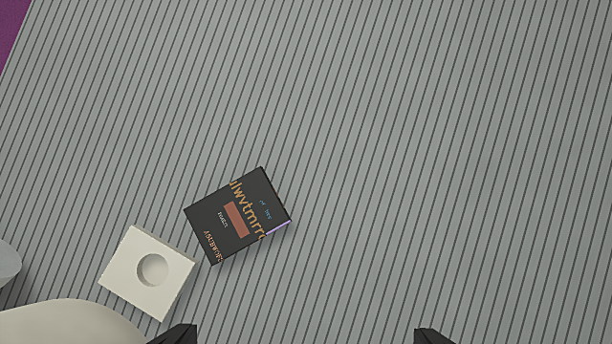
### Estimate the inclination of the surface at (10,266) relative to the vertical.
about 0 deg

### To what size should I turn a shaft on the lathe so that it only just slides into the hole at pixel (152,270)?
about 2.7 cm

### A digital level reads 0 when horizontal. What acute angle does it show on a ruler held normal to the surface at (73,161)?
about 90 deg

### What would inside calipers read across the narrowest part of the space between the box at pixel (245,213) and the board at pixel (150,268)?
about 1.0 cm

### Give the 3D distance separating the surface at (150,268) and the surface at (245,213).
about 9.3 cm

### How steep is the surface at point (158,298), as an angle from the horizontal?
about 0 deg

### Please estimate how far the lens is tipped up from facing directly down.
about 7 deg

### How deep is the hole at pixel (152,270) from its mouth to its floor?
about 0.8 cm

